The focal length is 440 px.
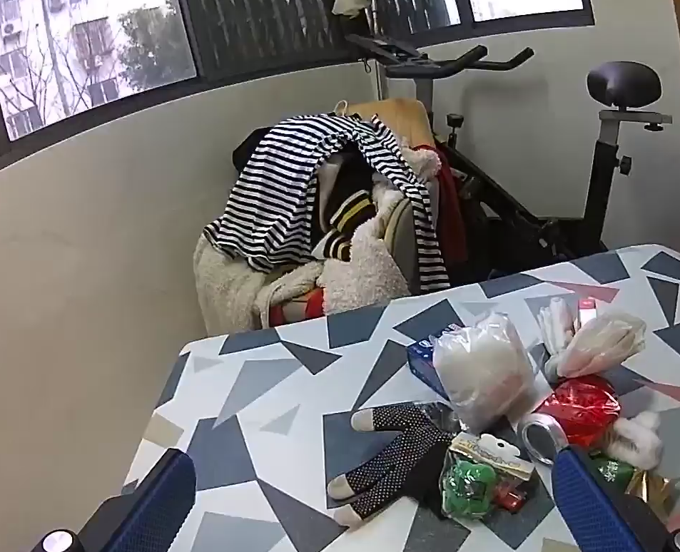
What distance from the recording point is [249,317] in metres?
1.04

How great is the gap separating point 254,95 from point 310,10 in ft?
2.17

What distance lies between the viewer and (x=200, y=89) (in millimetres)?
1247

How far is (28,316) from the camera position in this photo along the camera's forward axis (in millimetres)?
873

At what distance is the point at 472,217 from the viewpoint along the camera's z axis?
51.37 inches

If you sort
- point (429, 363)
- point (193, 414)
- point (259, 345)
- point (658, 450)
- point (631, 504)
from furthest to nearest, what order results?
point (259, 345)
point (193, 414)
point (429, 363)
point (658, 450)
point (631, 504)

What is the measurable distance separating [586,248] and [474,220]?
352 mm

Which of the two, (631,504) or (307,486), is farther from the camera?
(307,486)

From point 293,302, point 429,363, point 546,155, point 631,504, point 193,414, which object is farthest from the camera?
point 546,155

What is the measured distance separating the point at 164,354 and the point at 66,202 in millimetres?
502

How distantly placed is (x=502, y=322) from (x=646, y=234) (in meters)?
1.10

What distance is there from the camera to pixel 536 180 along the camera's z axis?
4.568 ft

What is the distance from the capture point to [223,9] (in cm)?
135.1

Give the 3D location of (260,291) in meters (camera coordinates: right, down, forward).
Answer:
(-0.187, 0.034, 1.031)

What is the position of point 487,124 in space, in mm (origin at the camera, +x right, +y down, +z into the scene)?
(513, -550, 1439)

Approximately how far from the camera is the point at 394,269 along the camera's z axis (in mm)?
856

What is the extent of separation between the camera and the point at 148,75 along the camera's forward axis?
120.3 cm

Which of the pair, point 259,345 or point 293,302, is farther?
point 293,302

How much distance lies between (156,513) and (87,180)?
43.34 inches

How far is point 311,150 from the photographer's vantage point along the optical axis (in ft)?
3.23

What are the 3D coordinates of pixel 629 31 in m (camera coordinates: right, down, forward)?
(0.838, -0.769, 0.955)

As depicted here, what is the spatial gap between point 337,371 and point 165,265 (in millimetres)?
743

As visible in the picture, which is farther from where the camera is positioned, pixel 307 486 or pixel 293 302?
pixel 293 302
